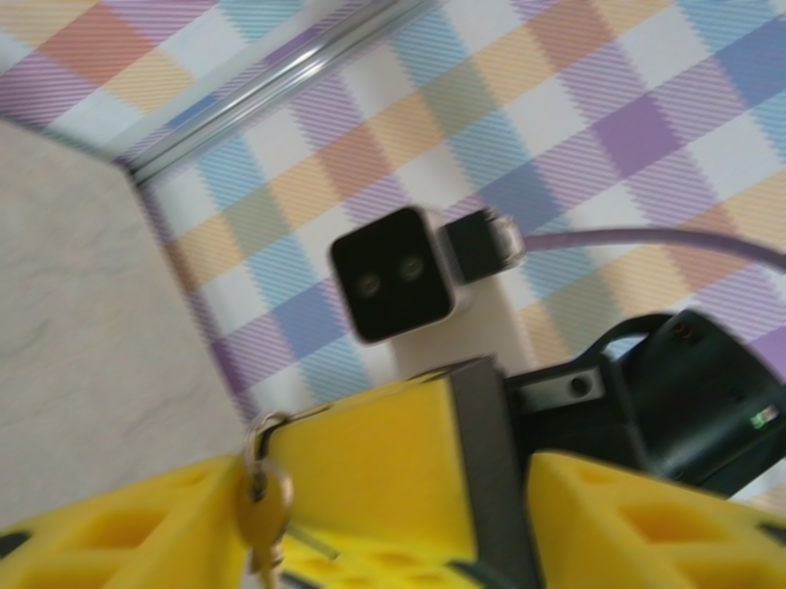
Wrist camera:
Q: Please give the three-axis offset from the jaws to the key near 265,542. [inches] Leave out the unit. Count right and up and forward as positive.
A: [-0.8, +0.0, -0.5]
